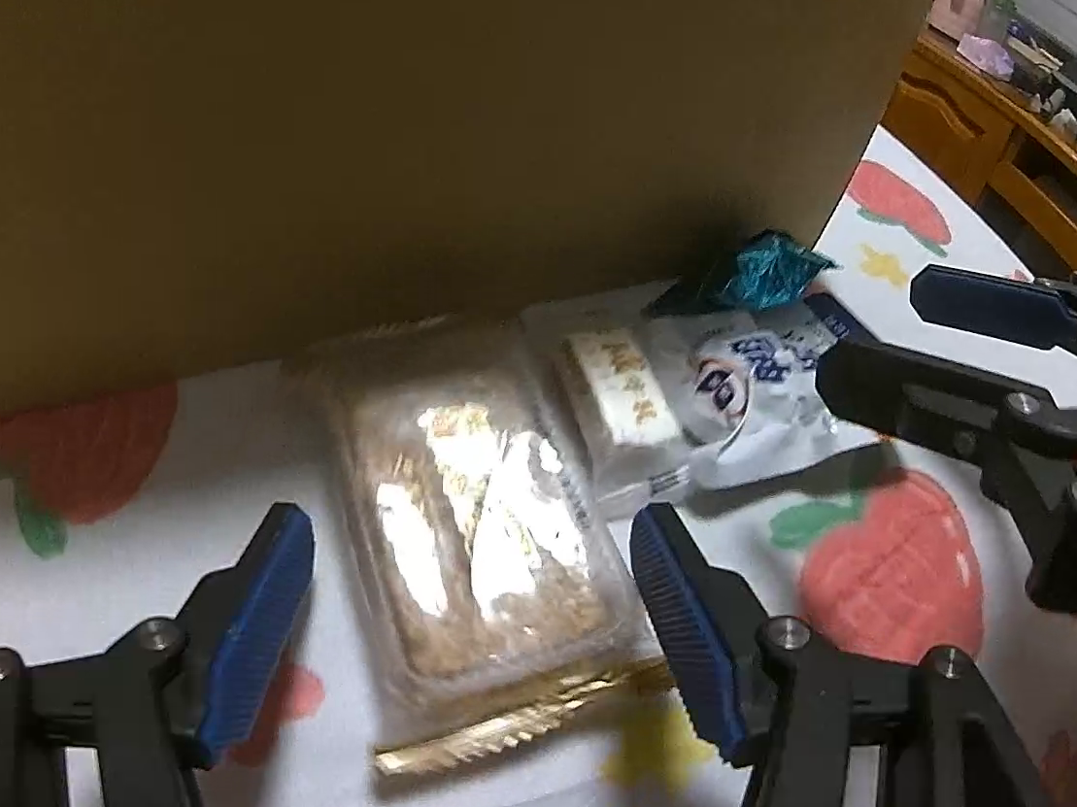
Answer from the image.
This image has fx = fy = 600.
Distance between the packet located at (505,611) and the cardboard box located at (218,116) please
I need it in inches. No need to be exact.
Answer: 4 in
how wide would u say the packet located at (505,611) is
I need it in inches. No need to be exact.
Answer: 2 in
